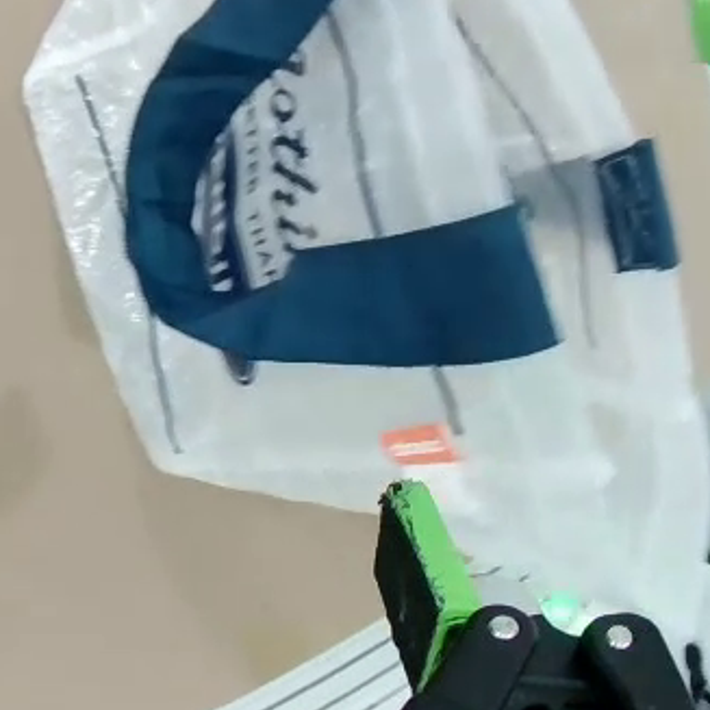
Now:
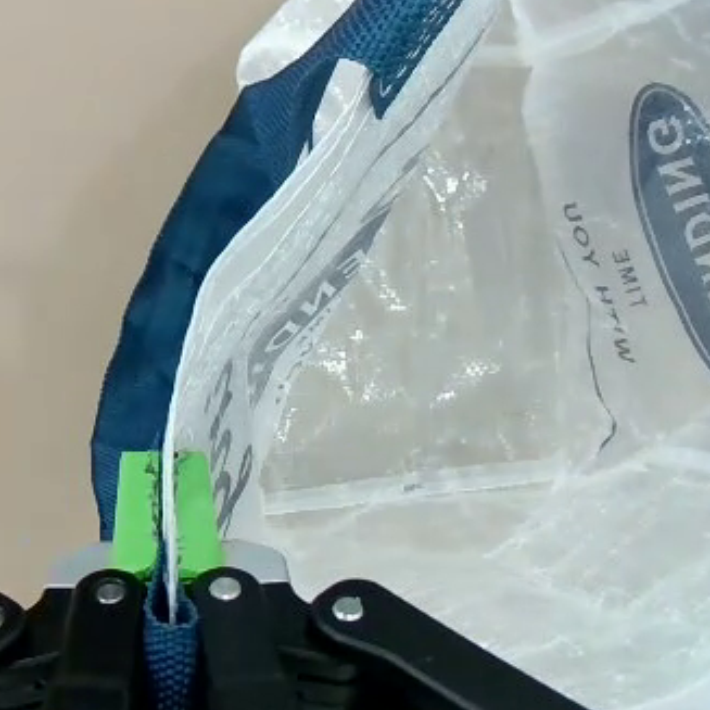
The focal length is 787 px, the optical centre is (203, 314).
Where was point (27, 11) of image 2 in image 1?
out of view
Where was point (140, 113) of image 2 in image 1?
out of view
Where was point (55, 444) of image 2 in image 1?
out of view
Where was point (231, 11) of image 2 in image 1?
out of view
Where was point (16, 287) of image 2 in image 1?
out of view
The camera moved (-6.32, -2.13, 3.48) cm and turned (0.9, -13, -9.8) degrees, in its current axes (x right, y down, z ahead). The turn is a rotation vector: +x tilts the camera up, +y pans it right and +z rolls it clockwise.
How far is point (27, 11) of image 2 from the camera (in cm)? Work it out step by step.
In image 1: out of view, so can't triangulate
Depth by eye: about 38.7 cm
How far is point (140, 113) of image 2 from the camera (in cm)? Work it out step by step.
In image 1: out of view, so can't triangulate
Depth by eye: about 39.3 cm
